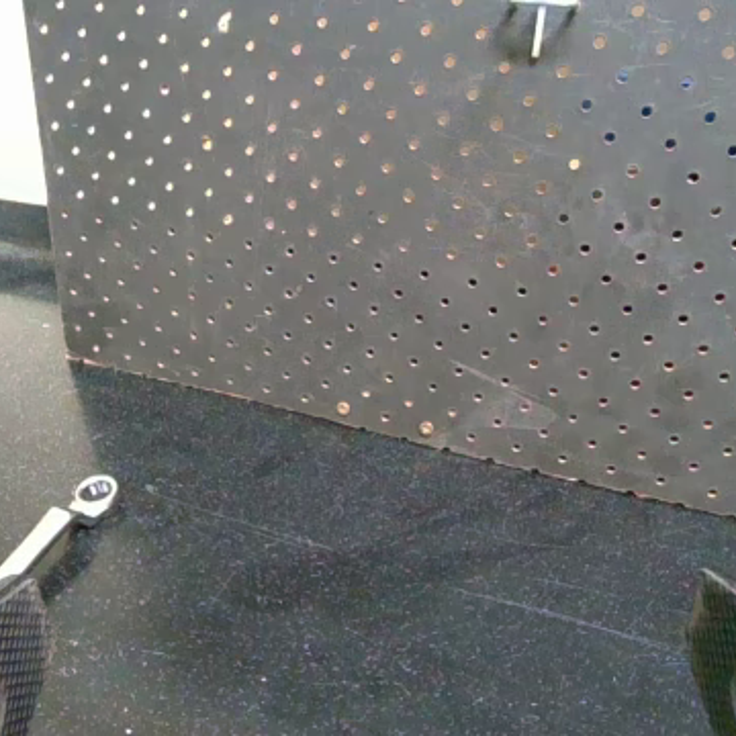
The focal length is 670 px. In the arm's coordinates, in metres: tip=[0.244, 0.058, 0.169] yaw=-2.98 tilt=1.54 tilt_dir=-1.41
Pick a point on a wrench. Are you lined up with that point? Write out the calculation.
Wrench: pixel (64, 520)
Going straight down, the gripper lands: below the picture
Offset right in the picture ~ -0.138 m
Offset up in the picture ~ 0.162 m
Picture right, in the arm's axes = (cos(yaw), sin(yaw)) = (cos(-2.98), sin(-2.98)) = (-0.987, -0.161)
Picture up, in the arm's axes = (-sin(yaw), cos(yaw)) = (0.161, -0.987)
Move = offset right * picture right + offset up * picture up = -0.138 * (-0.987, -0.161) + 0.162 * (0.161, -0.987) = (0.162, -0.138) m
New position = tip + move = (0.244, 0.058) + (0.162, -0.138) = (0.406, -0.080) m
Length of the move = sqrt(0.162**2 + (-0.138)**2) = 0.213 m
Lined up (within 0.02 m)? 0.213 >= 0.02, so no
